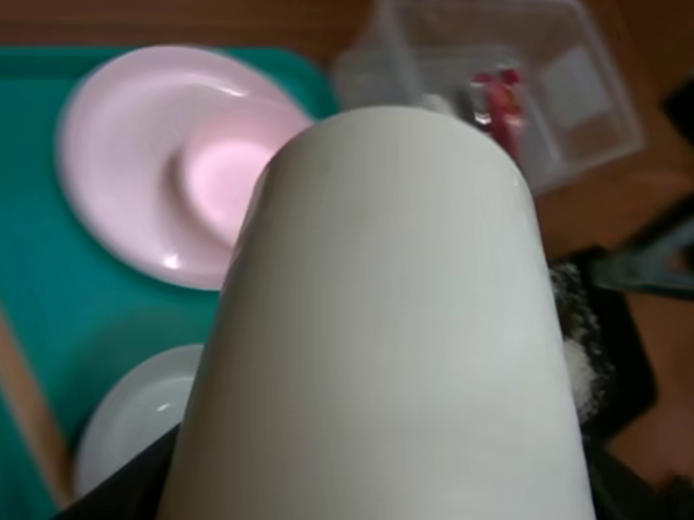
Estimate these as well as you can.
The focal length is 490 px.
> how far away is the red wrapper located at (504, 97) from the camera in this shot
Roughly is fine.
55 centimetres
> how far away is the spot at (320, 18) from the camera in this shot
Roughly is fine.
50 centimetres
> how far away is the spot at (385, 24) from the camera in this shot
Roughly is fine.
40 centimetres
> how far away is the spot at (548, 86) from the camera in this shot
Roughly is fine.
58 centimetres
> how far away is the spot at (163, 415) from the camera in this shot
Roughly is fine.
30 centimetres
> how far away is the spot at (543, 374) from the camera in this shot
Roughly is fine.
8 centimetres
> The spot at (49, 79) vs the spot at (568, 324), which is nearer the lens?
the spot at (49, 79)
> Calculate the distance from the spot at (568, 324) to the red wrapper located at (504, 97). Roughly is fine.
27 centimetres
